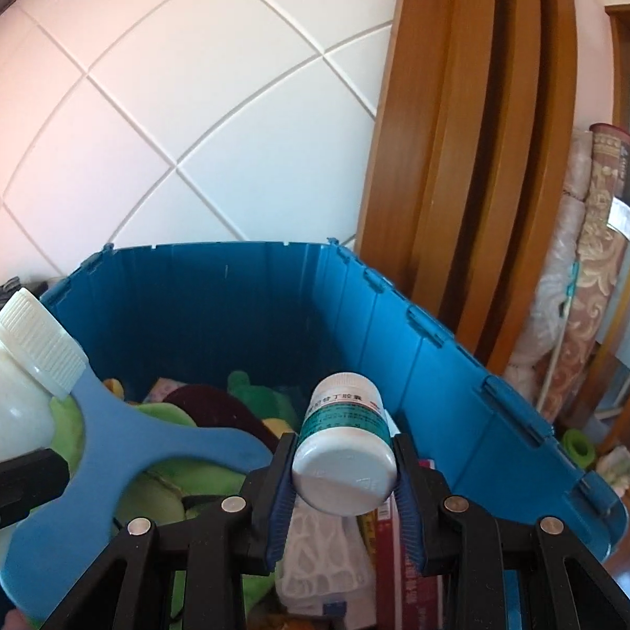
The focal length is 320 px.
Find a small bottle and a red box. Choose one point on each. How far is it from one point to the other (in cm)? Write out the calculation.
Small bottle: pixel (344, 459), depth ≈ 9.3 cm
Red box: pixel (408, 599), depth ≈ 17.1 cm
Gap in the image plane ≈ 14.0 cm
Depth gap = 17.1 - 9.3 = 7.8 cm
Total distance = √(gap in the image plane² + depth gap²) = √(14.0² + 7.8²) = 16.0 cm
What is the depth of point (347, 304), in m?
0.428
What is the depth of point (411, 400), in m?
0.285
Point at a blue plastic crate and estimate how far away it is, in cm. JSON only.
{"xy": [294, 315], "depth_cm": 57.4}
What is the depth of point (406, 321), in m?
0.297
